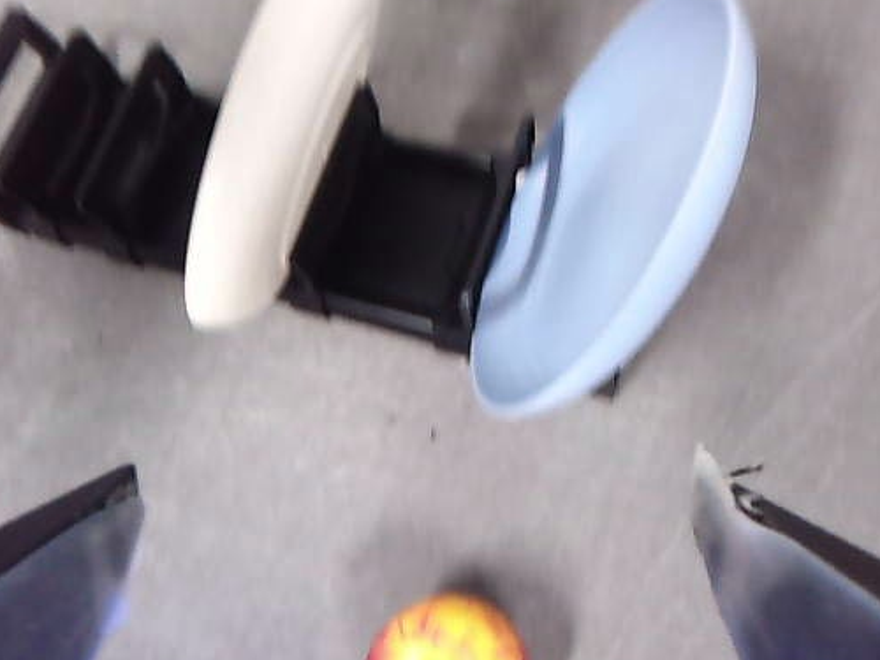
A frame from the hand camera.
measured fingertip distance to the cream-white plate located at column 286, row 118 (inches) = 8.0
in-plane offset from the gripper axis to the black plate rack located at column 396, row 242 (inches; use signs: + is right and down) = [-0.6, 1.6]
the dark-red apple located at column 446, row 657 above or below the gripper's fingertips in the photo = below
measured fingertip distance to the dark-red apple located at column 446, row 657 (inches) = 8.9
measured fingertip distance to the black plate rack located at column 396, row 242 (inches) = 13.0
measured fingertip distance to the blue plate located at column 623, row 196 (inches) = 10.1
